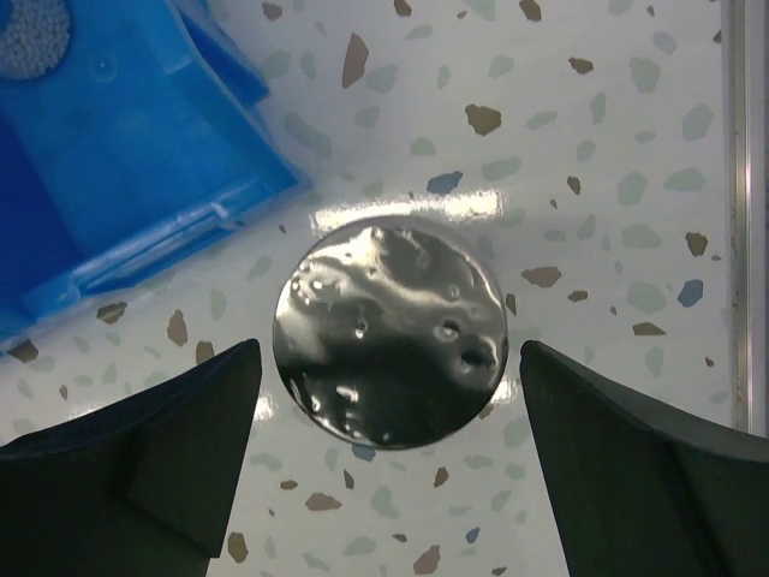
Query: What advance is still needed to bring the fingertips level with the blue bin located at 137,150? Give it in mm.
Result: 142 mm or so.
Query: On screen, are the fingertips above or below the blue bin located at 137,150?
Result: The fingertips appear below the blue bin located at 137,150 in the image.
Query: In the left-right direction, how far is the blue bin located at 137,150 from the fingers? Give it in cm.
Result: It's 13.8 cm to the left.
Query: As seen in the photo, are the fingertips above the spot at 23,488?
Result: Yes.
